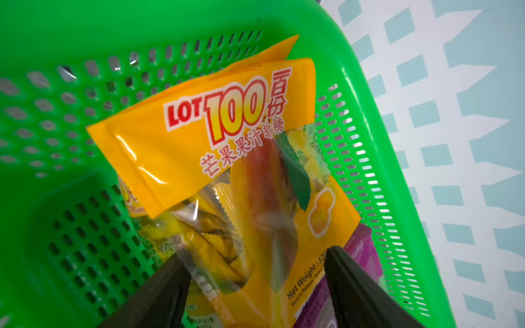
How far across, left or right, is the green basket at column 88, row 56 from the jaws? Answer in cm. 7.0 cm to the left.
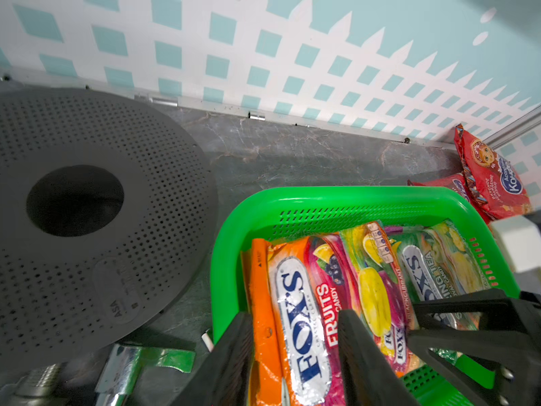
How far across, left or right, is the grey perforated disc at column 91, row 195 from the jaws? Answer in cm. 19.0 cm to the left.
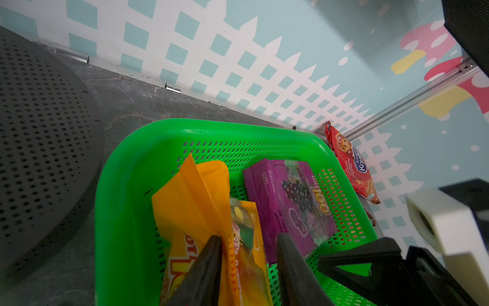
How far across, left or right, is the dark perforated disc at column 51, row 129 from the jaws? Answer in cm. 14.9 cm to the left.
